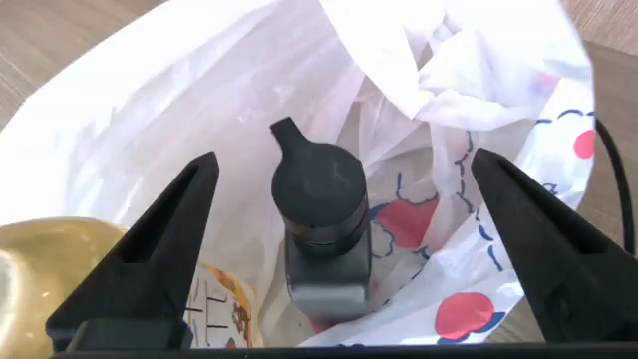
### In the actual world, the spot at pixel 5,211 is how far from the spot at pixel 333,32, in centimeters? Reply in plain English.
Estimated: 20.2 centimeters.

### In the actual world, the spot at pixel 46,182 is how far from the spot at pixel 415,144, in centimeters? Reply in plain English.
Estimated: 22.2 centimeters.

### In the actual world, the spot at pixel 197,22 is how far from the spot at pixel 570,105, in centimeters? Reply in plain English.
Estimated: 18.2 centimeters.

### Range to the spot at pixel 333,32, in centimeters? Reply in plain English.
21.4 centimeters or so.

